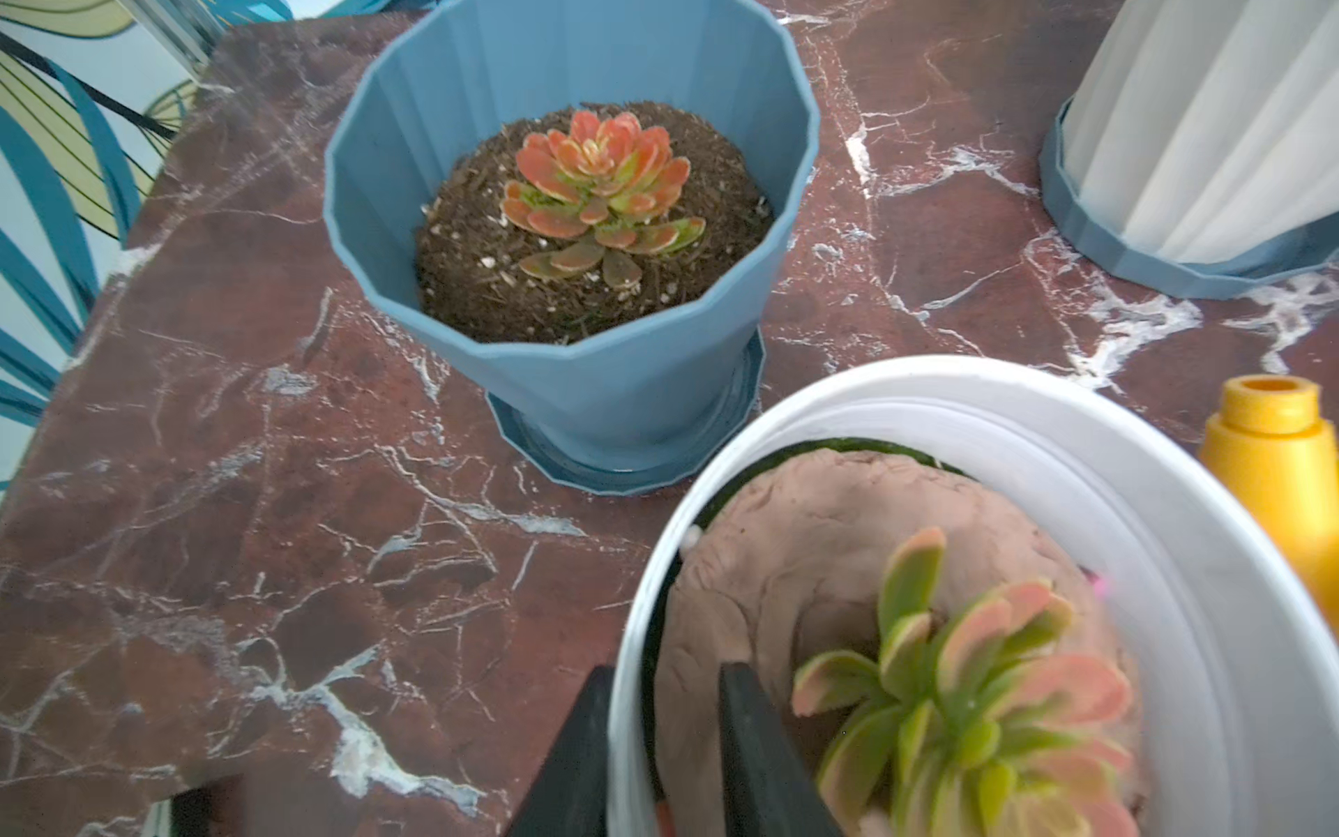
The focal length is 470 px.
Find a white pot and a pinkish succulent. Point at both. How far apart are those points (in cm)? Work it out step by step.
White pot: at (1141, 480), depth ≈ 9.0 cm
Pinkish succulent: at (607, 176), depth ≈ 14.5 cm
Gap in the image plane ≈ 13.7 cm
Depth gap = 14.5 − 9.0 = 5.5 cm
Total distance = √(gap in the image plane² + depth gap²) = √(13.7² + 5.5²) = 14.8 cm
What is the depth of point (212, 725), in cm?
20.2
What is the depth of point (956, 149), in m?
0.275
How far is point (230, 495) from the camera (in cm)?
23.6
